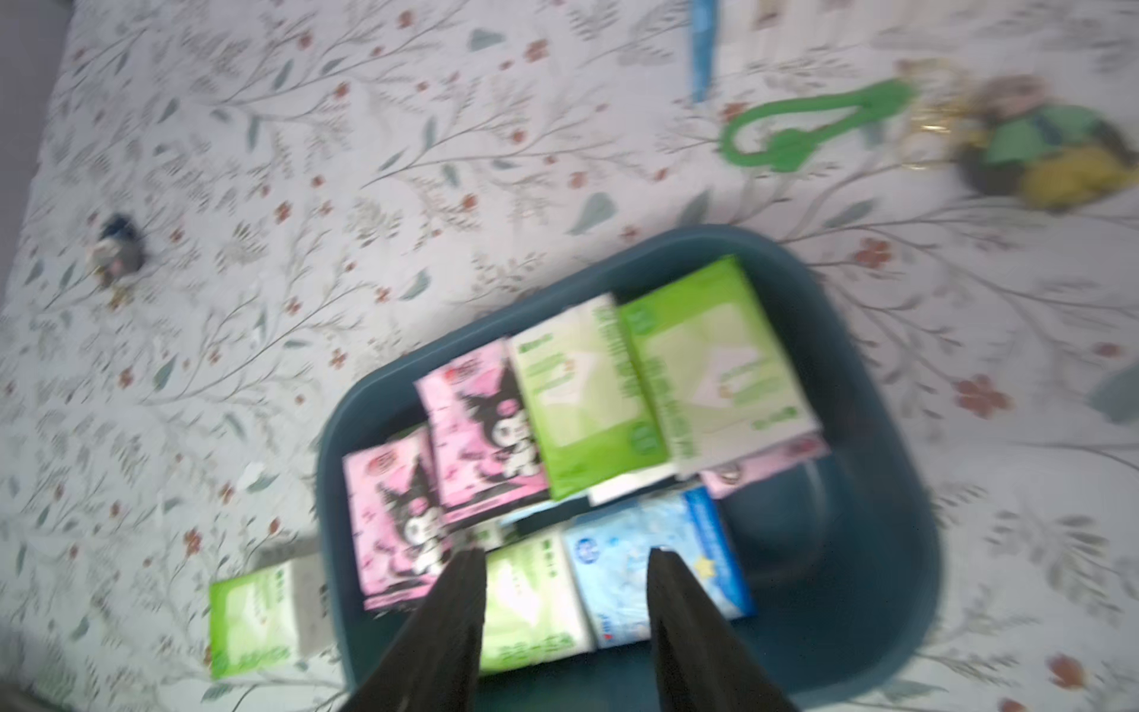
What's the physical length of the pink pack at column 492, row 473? About 6.9 cm.
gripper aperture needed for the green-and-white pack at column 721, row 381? About 5.3 cm.
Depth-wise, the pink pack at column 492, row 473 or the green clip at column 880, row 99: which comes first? The pink pack.
